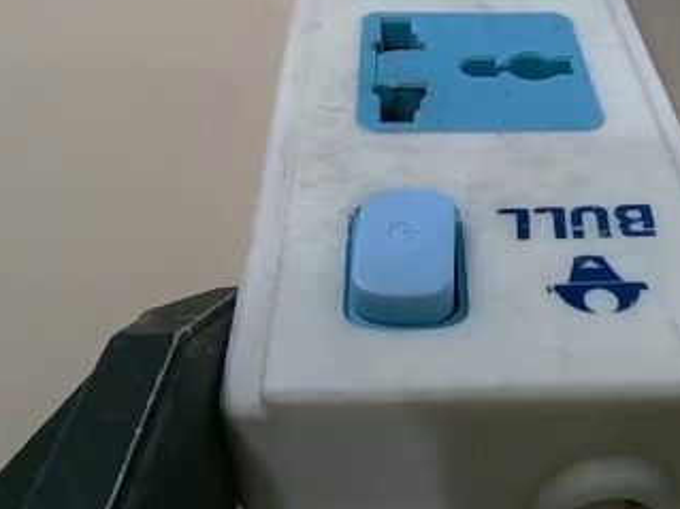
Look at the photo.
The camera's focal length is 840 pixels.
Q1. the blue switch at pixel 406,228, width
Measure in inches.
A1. approx. 0.4 in

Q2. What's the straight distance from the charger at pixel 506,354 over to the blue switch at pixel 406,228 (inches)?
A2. approx. 0.7 in

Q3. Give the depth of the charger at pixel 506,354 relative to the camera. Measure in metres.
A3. approx. 0.078 m

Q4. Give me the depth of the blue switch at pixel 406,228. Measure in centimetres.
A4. approx. 8.5 cm

